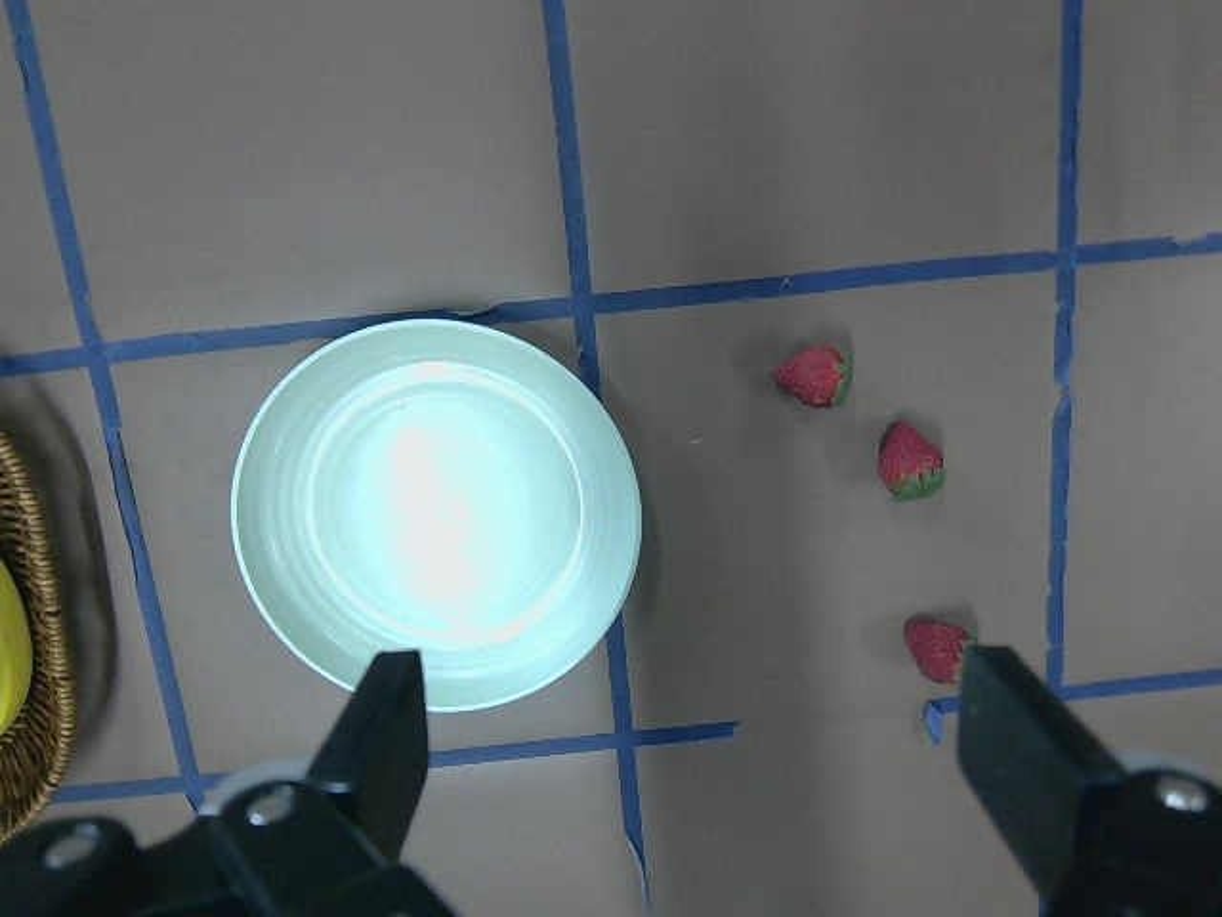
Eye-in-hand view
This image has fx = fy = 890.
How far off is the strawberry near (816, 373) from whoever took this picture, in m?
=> 0.420 m
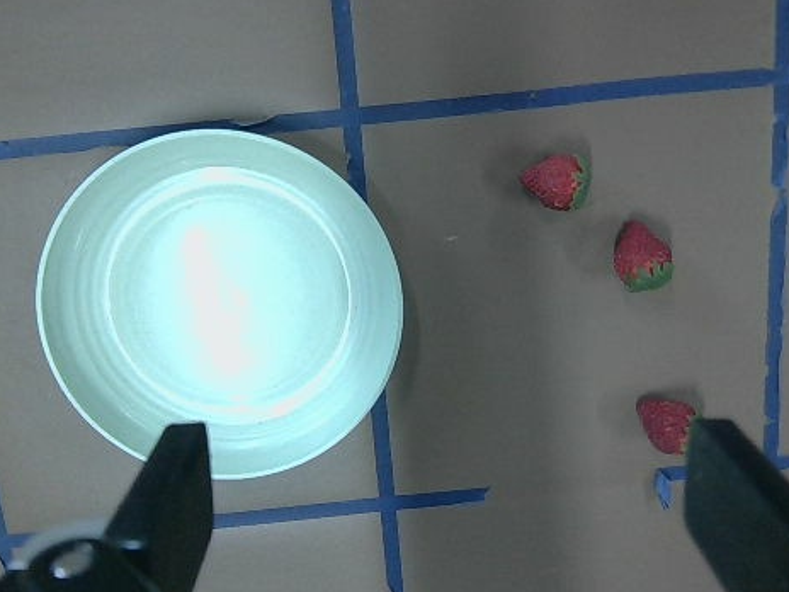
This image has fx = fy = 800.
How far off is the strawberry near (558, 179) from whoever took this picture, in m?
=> 0.423 m
